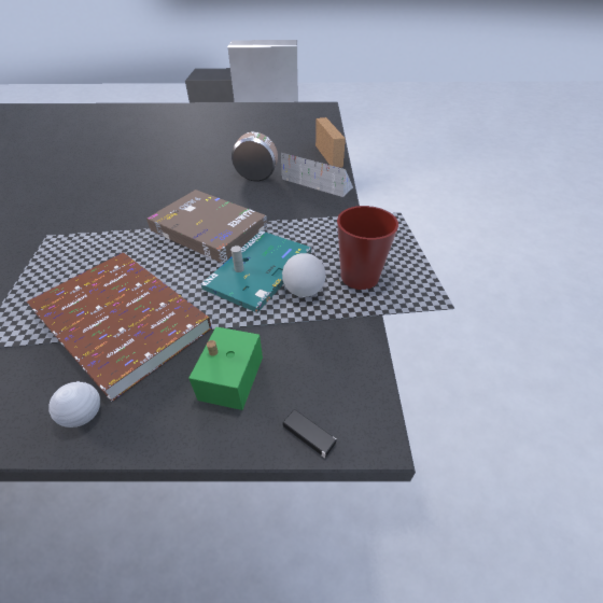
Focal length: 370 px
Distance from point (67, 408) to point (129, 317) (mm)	129
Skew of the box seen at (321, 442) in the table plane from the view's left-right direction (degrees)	38
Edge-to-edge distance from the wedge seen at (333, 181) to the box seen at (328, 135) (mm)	50
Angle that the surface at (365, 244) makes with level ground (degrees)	84
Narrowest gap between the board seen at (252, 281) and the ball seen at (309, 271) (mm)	8
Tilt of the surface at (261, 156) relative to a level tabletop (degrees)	90
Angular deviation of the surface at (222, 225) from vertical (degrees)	90
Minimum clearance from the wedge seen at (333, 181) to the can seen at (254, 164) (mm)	8
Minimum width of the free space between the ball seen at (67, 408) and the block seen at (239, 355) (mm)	92
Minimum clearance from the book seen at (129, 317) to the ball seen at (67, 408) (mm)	5
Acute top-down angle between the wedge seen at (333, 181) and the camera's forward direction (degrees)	58
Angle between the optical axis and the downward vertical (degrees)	45
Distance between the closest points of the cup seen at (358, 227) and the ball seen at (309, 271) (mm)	25
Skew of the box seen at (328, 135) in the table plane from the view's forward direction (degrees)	15
